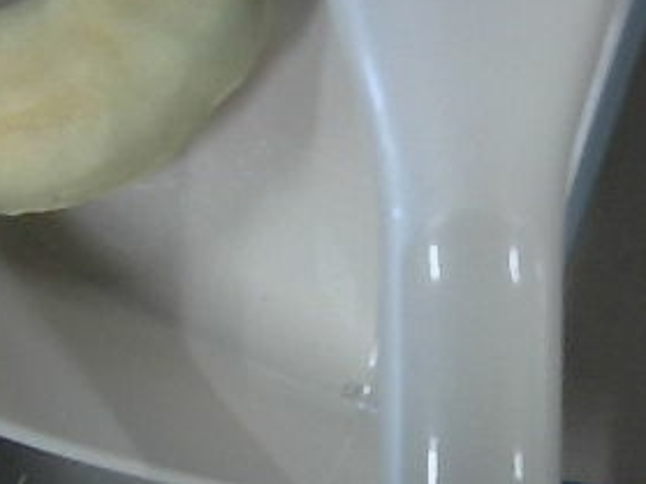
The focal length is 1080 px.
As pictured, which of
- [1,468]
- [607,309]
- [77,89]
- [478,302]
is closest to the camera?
[478,302]

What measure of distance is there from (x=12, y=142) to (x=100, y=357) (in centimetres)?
4.2

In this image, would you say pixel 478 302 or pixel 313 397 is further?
pixel 313 397

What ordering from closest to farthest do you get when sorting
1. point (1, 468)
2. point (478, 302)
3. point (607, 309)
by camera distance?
1. point (478, 302)
2. point (607, 309)
3. point (1, 468)

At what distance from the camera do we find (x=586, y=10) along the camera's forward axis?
128 millimetres

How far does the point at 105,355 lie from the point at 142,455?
2.0cm

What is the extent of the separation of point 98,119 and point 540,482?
4.03 inches

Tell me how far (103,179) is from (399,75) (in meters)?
0.083

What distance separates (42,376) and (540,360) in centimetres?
10.9

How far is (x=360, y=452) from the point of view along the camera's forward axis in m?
0.202

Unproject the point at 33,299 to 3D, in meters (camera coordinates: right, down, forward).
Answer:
(-0.054, 0.011, 0.204)

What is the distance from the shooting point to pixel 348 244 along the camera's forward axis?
19.5 cm

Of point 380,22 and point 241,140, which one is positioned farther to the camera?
point 241,140

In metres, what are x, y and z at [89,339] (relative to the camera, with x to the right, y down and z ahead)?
(-0.044, 0.018, 0.203)

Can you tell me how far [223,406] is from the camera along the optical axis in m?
0.204

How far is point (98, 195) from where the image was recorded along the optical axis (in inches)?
7.94

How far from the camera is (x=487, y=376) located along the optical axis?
0.125 meters

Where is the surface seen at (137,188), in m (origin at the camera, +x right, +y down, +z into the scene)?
(-0.034, -0.010, 0.200)

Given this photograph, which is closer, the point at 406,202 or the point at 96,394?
the point at 406,202

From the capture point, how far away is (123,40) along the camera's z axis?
186 millimetres

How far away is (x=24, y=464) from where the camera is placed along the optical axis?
0.240m

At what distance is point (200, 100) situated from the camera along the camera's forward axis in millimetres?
190
